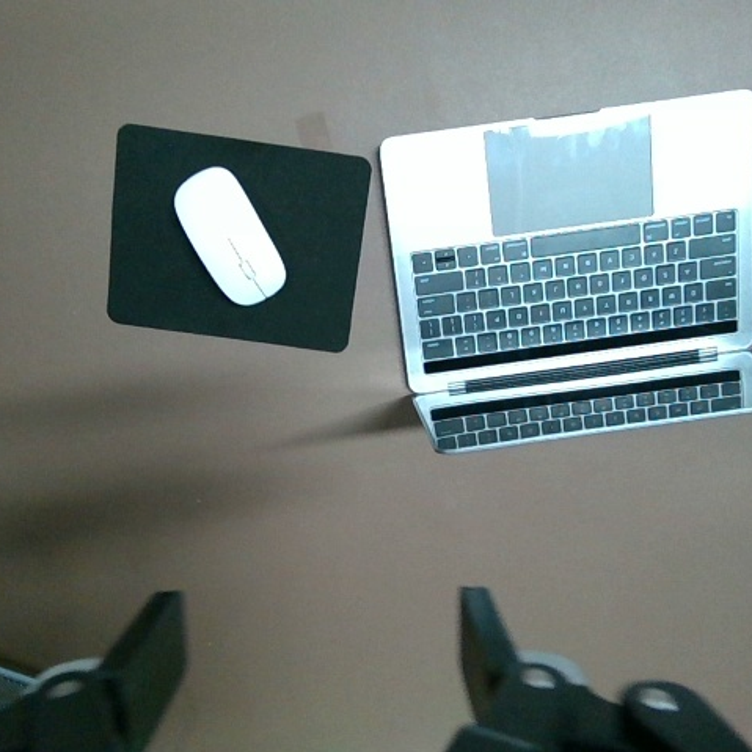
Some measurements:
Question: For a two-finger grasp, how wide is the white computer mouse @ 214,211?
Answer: 56 millimetres

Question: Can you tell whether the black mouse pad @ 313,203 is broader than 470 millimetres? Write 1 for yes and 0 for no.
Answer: 0

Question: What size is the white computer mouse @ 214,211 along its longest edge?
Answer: 113 millimetres

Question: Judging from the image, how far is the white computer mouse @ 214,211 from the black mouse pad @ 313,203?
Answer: 80 millimetres

